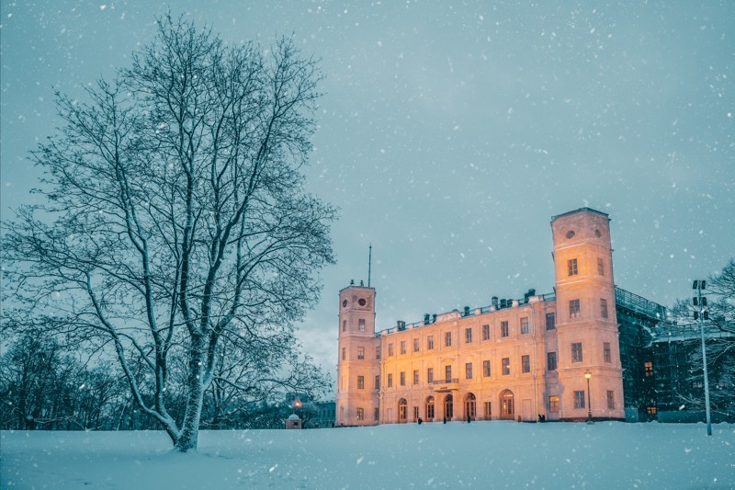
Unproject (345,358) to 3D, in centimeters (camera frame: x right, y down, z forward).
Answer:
(-279, 1460, 7400)

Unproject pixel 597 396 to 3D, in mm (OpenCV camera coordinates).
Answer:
(18627, 12269, 46344)

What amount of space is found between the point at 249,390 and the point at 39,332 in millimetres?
5081

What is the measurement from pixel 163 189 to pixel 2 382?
26.2 m

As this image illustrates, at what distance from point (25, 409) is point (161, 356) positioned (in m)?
21.4

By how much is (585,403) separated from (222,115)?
42.3 meters

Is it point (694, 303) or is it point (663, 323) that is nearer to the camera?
point (694, 303)

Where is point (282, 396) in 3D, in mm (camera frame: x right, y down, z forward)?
(-2158, 3849, 14539)

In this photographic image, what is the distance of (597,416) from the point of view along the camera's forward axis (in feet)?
150

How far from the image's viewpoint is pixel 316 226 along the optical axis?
1468 centimetres

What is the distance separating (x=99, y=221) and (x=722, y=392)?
130 ft

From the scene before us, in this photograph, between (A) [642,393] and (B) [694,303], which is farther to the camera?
(A) [642,393]

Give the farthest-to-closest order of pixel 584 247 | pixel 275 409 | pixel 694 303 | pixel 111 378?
pixel 584 247
pixel 694 303
pixel 275 409
pixel 111 378

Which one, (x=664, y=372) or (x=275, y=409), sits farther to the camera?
(x=664, y=372)

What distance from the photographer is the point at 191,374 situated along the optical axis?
1365 cm

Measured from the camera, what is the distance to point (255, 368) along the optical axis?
1389 centimetres

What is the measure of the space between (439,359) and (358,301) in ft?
47.7

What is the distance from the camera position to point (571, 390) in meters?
48.4

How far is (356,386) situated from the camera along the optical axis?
73.0 meters

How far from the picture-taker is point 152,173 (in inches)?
530

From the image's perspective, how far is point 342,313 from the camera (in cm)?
7550

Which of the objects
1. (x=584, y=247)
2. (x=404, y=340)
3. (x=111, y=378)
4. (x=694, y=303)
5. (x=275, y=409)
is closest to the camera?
(x=111, y=378)

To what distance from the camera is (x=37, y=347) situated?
12.0 m
